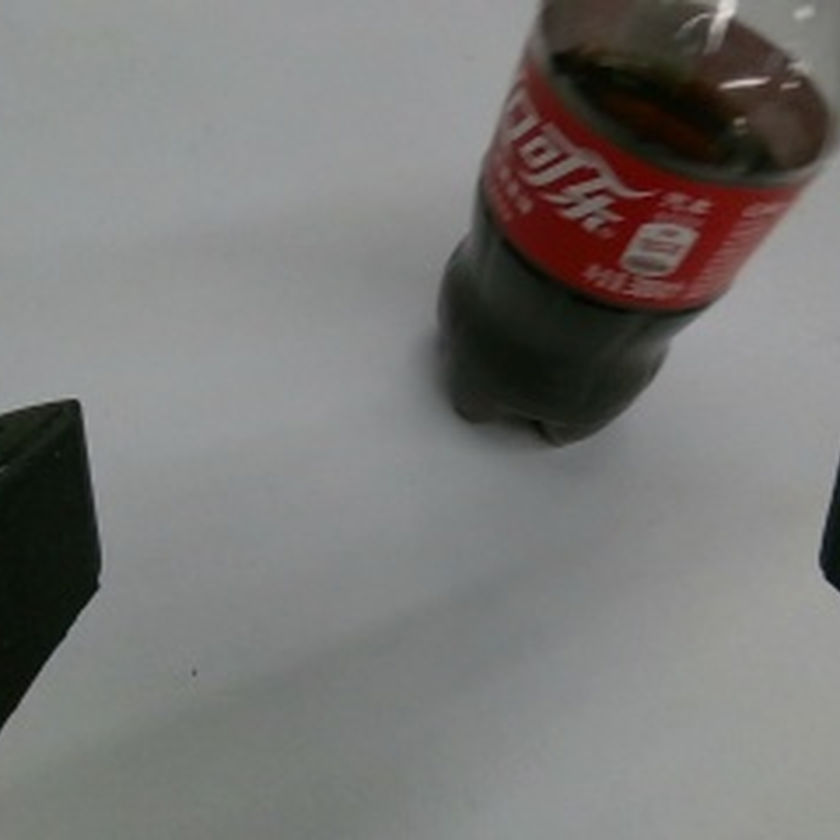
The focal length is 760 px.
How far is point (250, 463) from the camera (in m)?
0.191
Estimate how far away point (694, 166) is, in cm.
12.8
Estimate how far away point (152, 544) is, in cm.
17.5
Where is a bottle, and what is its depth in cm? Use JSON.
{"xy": [680, 99], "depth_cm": 12.5}
